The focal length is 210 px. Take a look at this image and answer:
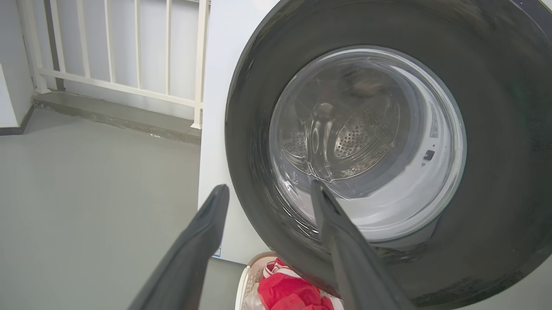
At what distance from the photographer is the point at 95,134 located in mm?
995

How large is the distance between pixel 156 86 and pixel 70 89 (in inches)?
22.19

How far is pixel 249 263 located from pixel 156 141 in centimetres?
88.1

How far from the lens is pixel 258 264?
1.514 feet

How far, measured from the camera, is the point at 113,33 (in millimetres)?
1004

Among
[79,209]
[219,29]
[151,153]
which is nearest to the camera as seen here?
[219,29]

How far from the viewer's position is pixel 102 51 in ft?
3.422

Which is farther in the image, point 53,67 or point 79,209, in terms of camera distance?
point 53,67

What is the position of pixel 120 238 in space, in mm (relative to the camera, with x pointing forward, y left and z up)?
(555, 412, -234)

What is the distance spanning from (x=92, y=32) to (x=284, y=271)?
4.509ft

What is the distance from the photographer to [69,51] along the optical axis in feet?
3.446

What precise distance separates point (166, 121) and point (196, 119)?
0.172m

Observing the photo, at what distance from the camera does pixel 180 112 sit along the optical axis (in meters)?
1.197

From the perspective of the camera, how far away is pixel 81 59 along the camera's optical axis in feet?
3.494

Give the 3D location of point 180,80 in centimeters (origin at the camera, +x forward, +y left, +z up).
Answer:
(107.7, 48.2, 36.3)

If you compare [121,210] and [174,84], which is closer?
[121,210]

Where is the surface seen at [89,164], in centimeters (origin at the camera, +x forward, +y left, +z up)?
(79.4, 71.3, -5.1)

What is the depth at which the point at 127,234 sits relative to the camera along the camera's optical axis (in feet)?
1.877

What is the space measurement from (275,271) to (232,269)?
0.151 m

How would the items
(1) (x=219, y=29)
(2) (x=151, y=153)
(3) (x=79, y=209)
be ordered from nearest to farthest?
(1) (x=219, y=29), (3) (x=79, y=209), (2) (x=151, y=153)

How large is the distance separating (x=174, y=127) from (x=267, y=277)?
0.931 meters

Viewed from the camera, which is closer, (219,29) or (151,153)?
(219,29)

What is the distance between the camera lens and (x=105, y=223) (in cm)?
58.4
